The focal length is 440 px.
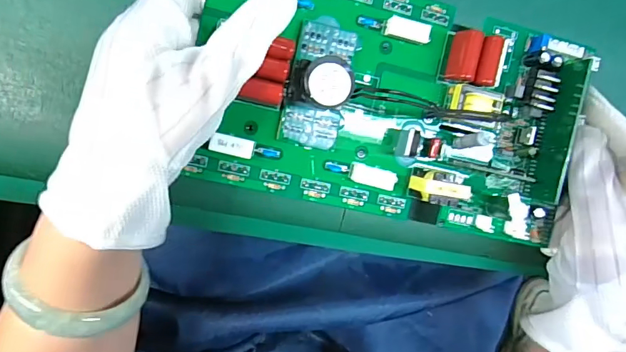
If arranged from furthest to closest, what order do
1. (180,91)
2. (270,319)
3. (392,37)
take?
(270,319) > (392,37) > (180,91)

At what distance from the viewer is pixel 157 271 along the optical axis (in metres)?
0.36

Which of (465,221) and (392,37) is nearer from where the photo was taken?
(392,37)

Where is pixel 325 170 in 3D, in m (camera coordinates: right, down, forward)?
(0.007, -0.003, 0.245)

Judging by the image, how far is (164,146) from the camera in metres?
0.19

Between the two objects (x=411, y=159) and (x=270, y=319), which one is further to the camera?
(x=270, y=319)

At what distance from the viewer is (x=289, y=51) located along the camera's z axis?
0.22 meters

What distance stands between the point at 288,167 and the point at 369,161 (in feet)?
0.15

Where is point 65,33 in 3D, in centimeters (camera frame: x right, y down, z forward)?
(-14.2, -8.2, 24.5)

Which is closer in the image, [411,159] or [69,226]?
[69,226]

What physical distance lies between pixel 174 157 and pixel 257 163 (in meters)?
0.06

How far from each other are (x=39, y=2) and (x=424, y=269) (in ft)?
1.07

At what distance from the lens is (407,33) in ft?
0.77

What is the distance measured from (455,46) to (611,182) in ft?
0.37

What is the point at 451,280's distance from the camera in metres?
0.36

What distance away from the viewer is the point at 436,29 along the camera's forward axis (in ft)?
0.81

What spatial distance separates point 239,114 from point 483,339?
0.32 metres

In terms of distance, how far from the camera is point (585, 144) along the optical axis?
0.830ft

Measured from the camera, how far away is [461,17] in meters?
0.28

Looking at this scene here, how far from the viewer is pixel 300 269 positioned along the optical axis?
373mm

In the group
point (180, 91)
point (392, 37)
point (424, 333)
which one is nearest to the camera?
point (180, 91)

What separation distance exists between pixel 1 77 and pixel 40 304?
130 mm

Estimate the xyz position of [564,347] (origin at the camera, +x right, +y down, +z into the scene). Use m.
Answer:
(0.145, 0.099, 0.262)
